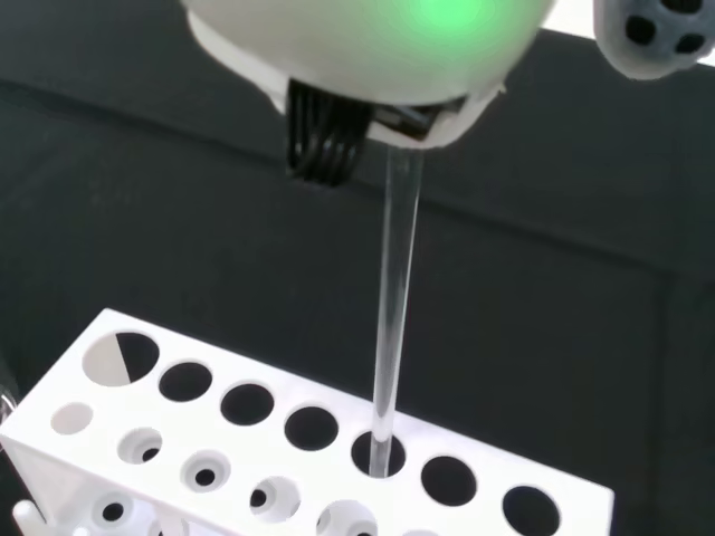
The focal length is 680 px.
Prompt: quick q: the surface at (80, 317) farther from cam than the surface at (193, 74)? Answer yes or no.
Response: no

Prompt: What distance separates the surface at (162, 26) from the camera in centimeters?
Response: Looks like 69.3 centimeters.

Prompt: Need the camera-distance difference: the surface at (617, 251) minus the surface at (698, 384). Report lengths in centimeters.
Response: Around 8.0 centimeters, I think.

